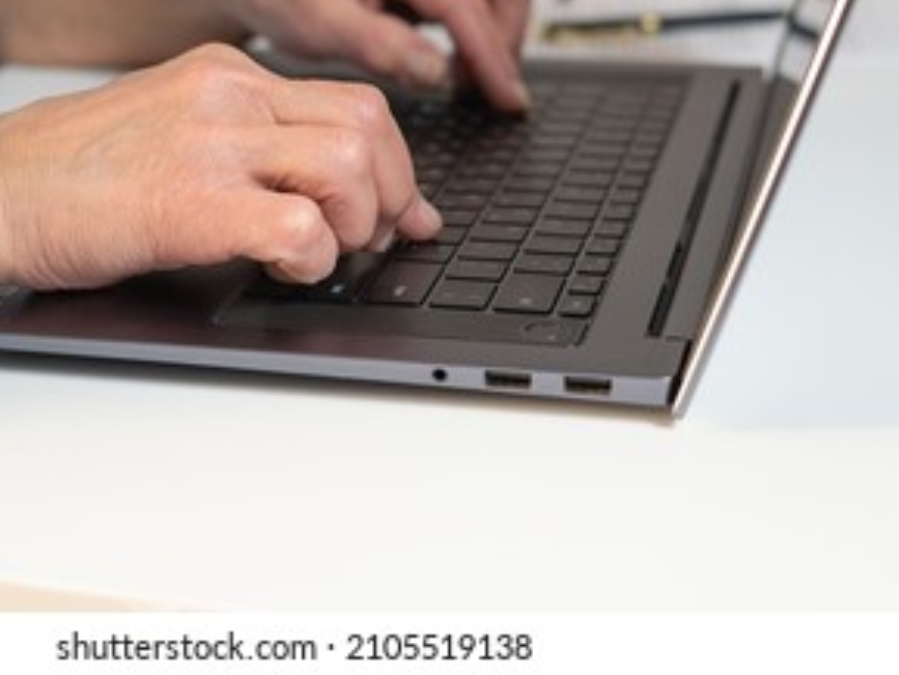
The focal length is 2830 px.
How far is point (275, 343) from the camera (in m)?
0.945
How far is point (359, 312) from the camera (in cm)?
96.2
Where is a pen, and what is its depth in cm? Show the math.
Location: (651, 23)
Endpoints: (542, 32), (785, 13)
Size in the image = √((785 - 542)² + (32 - 13)²) = 244 px
Real size ≈ 11.5 cm
Distance = focal length · real size / size in the image = 2830 · 11.5 / 244 = 133.4 cm
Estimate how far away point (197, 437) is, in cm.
92.5
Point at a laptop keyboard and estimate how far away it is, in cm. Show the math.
Location: (514, 209)
Endpoints: (253, 297), (679, 101)
Size in the image = √((679 - 253)² + (297 - 101)²) = 469 px
Real size ≈ 17.5 cm
Distance = focal length · real size / size in the image = 2830 · 17.5 / 469 = 105.6 cm
